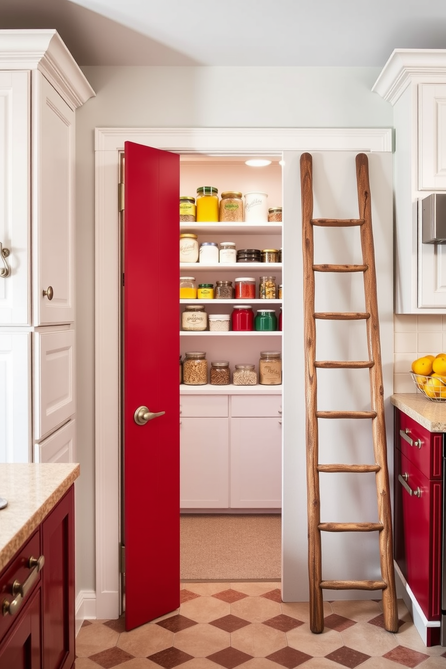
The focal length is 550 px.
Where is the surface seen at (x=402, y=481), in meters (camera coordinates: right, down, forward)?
(0.83, 0.68, 2.53)

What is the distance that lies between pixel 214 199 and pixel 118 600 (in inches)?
91.2

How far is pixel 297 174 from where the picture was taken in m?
2.61

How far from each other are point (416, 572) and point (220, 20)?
2.44 meters

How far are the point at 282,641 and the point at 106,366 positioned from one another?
4.69ft

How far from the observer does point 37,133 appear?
202 centimetres

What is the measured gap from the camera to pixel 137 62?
8.45 ft

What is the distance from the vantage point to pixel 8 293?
1.99m

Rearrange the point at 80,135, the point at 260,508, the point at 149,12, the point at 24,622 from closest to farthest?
the point at 24,622
the point at 149,12
the point at 80,135
the point at 260,508

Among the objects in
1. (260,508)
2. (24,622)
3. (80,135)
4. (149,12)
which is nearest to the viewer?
(24,622)

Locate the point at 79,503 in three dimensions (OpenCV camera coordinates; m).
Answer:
(-0.68, 0.81, 2.62)

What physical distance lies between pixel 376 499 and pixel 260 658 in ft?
2.96

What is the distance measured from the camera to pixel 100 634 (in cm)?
242

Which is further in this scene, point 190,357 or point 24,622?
point 190,357

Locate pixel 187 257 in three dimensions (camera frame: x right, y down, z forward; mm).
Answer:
(-237, -517, 3668)

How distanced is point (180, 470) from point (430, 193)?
2418 millimetres

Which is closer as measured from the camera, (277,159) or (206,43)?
(206,43)

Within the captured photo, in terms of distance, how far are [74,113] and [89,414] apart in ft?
4.66

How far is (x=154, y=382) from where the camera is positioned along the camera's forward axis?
2.49 metres

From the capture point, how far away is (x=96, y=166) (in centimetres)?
257

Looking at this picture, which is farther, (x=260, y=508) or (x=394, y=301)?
(x=260, y=508)

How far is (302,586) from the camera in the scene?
2.65 metres

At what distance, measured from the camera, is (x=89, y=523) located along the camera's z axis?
2623 millimetres
